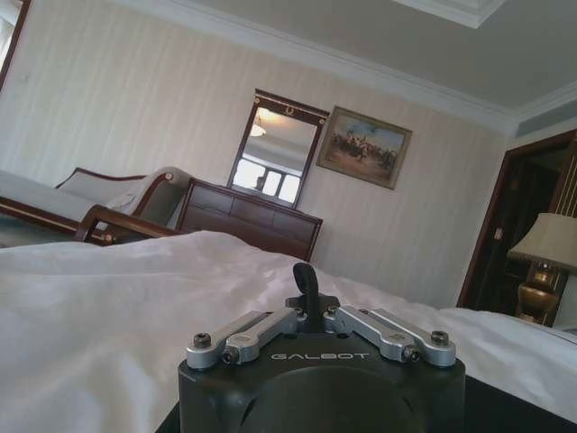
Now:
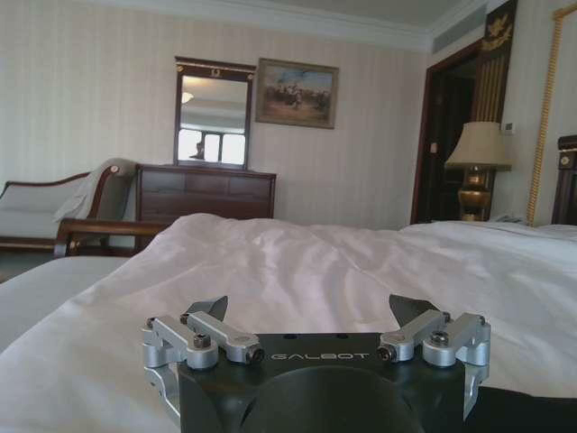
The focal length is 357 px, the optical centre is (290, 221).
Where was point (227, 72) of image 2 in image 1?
[300, 113]
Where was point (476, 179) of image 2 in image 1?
[543, 278]
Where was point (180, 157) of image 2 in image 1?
[236, 182]
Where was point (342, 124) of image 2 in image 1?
[403, 187]
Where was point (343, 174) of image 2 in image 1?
[393, 238]
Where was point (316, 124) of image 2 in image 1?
[377, 181]
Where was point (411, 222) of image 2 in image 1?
[457, 305]
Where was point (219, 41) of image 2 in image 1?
[301, 83]
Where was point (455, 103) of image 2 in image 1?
[532, 192]
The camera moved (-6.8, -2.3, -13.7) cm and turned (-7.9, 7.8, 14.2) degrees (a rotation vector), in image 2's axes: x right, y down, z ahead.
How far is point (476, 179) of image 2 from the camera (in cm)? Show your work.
In image 1: (543, 278)
Lens distortion: small
With the camera's turn undone = (543, 278) rotated by (7.9, -7.8, -14.2) degrees = (476, 173)
Parallax in y = 173 − 179 = -6 px, too small to triangulate
Depth ≈ 253.3 cm
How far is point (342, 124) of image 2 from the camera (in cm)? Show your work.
In image 1: (403, 187)
Lens distortion: small
With the camera's turn undone = (403, 187) rotated by (7.9, -7.8, -14.2) degrees = (337, 118)
Parallax in y = 118 − 124 = -6 px, too small to triangulate
Depth ≈ 364.1 cm
